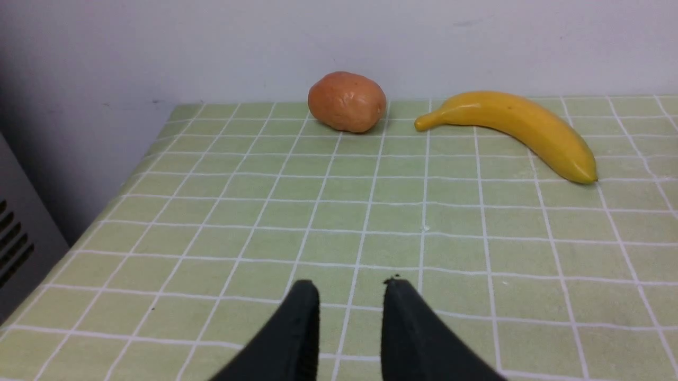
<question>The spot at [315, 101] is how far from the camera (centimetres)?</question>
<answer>51.1 centimetres.</answer>
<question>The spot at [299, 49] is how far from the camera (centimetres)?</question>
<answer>54.6 centimetres.</answer>
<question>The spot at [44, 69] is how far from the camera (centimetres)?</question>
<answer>61.6 centimetres.</answer>
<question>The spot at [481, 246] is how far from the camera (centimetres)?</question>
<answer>35.9 centimetres.</answer>
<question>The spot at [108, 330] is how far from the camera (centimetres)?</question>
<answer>32.4 centimetres.</answer>
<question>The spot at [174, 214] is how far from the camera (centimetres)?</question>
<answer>42.6 centimetres.</answer>
